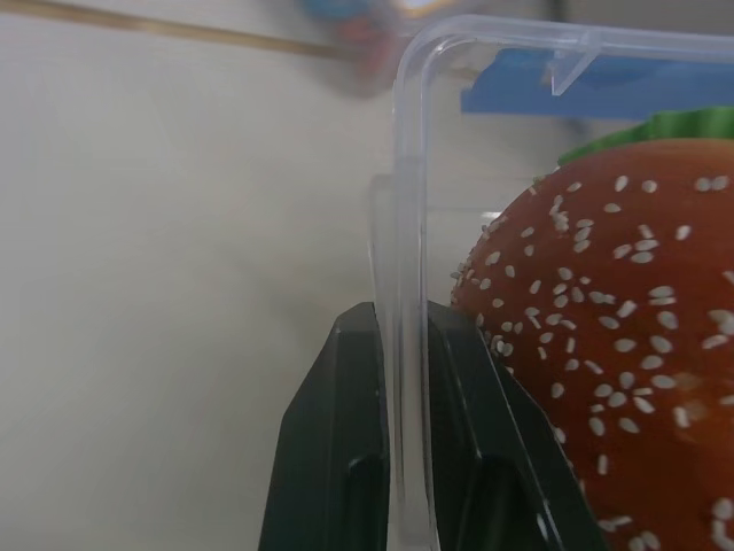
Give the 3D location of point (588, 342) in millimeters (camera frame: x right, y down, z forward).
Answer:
(34, 10, 69)

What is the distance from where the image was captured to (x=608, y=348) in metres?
0.067

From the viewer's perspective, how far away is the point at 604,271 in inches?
2.77

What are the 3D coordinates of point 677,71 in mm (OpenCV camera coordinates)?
(64, -42, 92)

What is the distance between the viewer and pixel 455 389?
0.068 m

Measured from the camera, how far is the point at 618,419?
0.210 ft

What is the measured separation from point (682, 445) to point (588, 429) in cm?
1.2

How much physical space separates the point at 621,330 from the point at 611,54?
2.21 inches

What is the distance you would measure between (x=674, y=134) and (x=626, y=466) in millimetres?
62

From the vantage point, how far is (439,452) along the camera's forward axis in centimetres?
7.2

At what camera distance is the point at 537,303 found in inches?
3.04

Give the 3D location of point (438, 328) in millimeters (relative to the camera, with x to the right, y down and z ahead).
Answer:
(13, 9, 80)

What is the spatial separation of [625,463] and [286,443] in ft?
0.155

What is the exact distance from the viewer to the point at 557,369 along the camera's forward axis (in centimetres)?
7.1

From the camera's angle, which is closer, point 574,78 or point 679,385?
point 679,385

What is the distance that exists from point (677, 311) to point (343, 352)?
49 millimetres

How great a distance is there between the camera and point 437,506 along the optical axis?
0.072m

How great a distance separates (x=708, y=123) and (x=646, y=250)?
0.037 meters

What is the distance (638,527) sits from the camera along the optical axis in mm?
61

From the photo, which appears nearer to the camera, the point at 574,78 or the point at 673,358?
the point at 673,358
